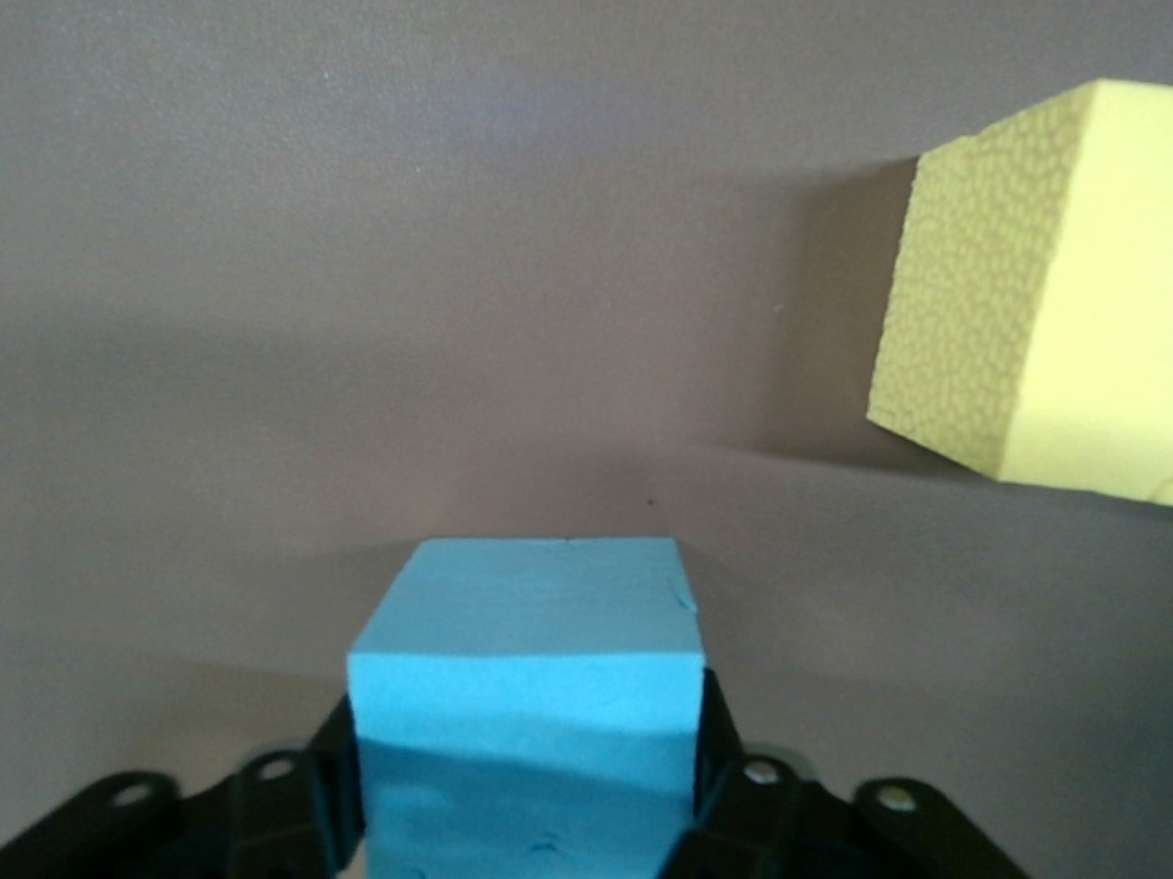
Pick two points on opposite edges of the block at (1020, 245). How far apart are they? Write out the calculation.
True size ≈ 6.0 cm
Endpoints: (1020, 114), (1020, 482)
Size in the image = 482 − 114 = 368 px
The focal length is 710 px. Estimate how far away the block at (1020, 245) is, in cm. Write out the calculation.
Depth = focal length × true size ÷ size in the image = 710 × 6.0 ÷ 368 = 11.6 cm
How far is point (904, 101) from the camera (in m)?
0.153
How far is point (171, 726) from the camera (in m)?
0.187
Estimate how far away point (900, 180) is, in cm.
15.6
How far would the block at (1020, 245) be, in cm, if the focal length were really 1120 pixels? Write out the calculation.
Depth = focal length × true size ÷ size in the image = 1120 × 6.0 ÷ 368 = 18.3 cm
